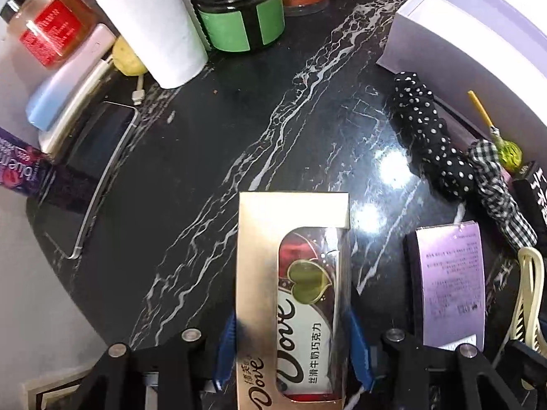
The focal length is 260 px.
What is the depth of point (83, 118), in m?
0.183
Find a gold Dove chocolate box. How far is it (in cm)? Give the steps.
Pixel: (294, 249)
Opposite edges: (235, 307), (348, 308)
Size in pixels = √((348 - 235)² + (308 - 307)²) = 113 px
Actual size ≈ 4.2 cm
Depth = focal length · actual size / size in pixels = 260 · 4.2 / 113 = 9.7 cm
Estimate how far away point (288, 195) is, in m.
0.098
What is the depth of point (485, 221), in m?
0.150
